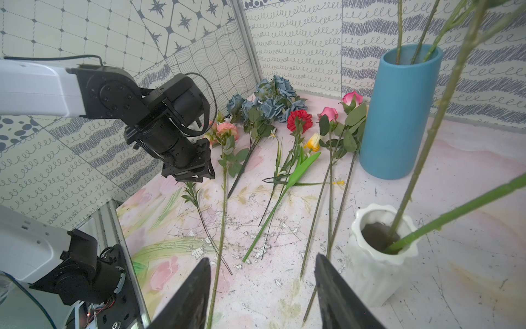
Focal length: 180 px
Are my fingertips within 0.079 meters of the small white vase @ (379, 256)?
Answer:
no
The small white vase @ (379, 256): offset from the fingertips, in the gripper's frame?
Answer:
right: 0.096 meters / down: 0.044 meters / forward: 0.040 meters
